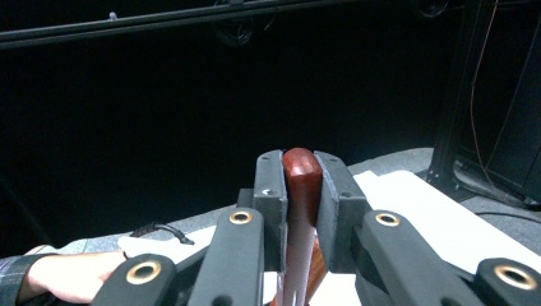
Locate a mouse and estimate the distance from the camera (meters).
I can't spot any mouse.
Point to a red-brown handle, then give the depth in meters.
(x=301, y=182), 0.09 m
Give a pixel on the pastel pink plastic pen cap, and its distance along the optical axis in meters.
I don't see any pastel pink plastic pen cap in this image.
Measure the spot at pixel (x=475, y=114) to the spot at pixel (x=149, y=188), straight line. A rough figure will do. Reply in plain English.
Estimated: 1.51 m.
